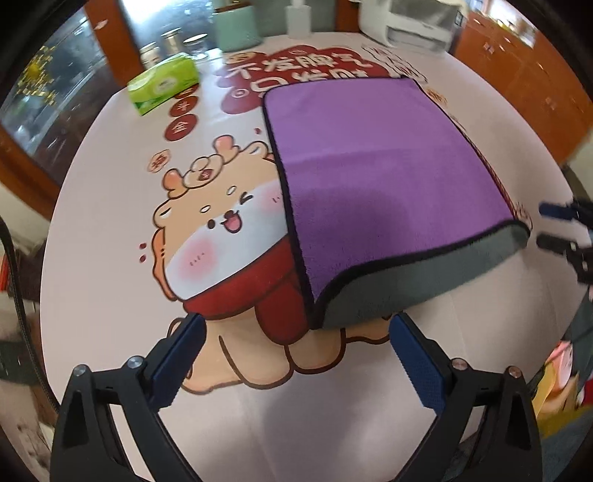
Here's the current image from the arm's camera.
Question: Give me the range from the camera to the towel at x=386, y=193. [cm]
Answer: Looks like 20.7 centimeters.

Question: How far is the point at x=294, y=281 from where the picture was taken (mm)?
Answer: The point at x=294, y=281 sits about 185 millimeters away.

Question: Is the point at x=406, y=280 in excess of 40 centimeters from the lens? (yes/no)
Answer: No.

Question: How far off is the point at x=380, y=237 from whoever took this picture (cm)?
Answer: 19.0 centimeters.

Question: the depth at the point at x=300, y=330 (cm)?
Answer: Maybe 17.1 centimeters.

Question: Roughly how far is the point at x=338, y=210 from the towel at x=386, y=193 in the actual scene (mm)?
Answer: Somewhere around 55 millimeters.

